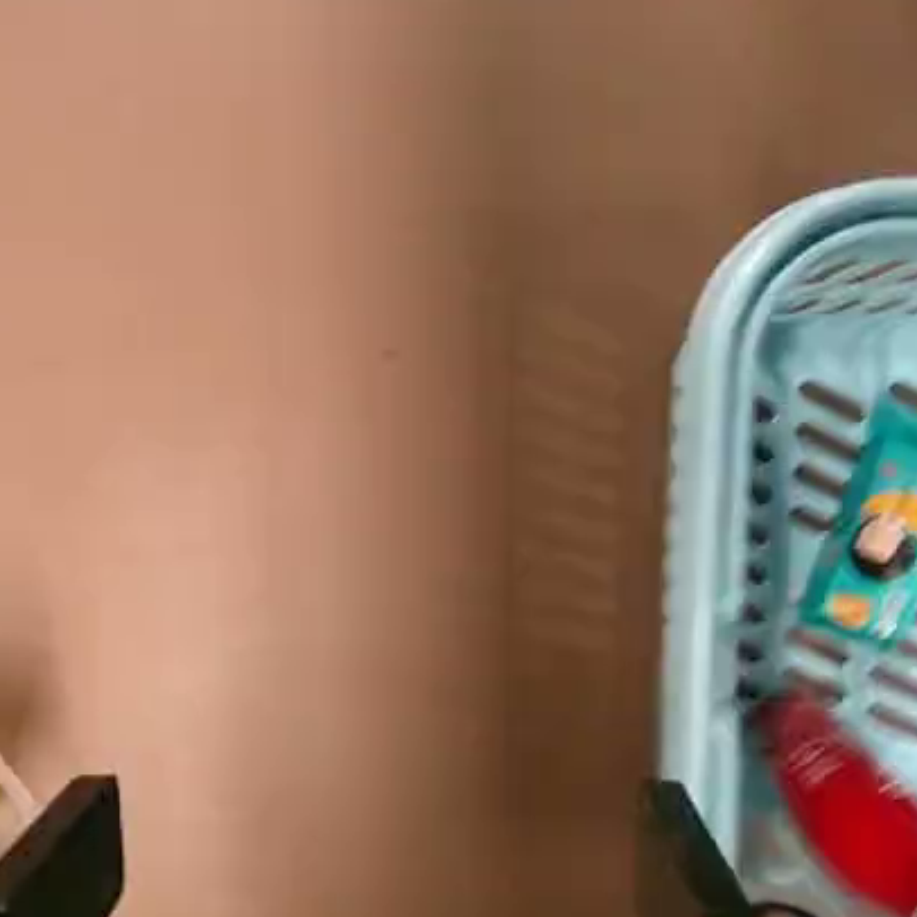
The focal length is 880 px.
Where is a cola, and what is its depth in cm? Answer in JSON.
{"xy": [845, 811], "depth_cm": 38.4}
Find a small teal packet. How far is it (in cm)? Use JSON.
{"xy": [884, 543], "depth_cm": 42.5}
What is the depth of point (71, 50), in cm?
44.5
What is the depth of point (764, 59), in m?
0.434
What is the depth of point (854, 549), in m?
0.427
